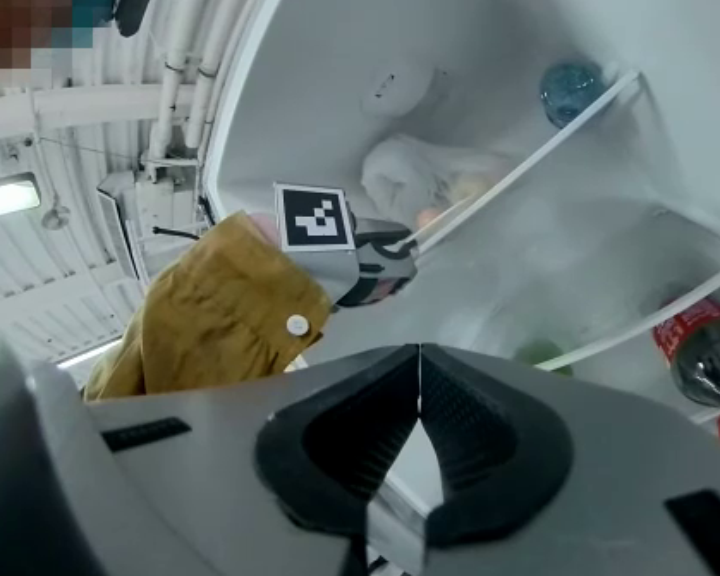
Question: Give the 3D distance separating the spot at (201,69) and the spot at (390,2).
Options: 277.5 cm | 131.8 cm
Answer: 131.8 cm

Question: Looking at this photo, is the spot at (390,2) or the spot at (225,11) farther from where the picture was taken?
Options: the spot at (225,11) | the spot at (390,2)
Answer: the spot at (225,11)

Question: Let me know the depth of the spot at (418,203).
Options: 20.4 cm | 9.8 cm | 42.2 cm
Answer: 42.2 cm

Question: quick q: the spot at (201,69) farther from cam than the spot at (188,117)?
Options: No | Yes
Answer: No

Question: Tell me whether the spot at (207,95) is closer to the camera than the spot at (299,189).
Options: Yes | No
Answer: No

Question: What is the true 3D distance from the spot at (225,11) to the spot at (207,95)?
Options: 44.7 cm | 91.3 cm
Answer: 44.7 cm

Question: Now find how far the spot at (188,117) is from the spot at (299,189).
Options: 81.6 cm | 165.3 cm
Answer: 165.3 cm

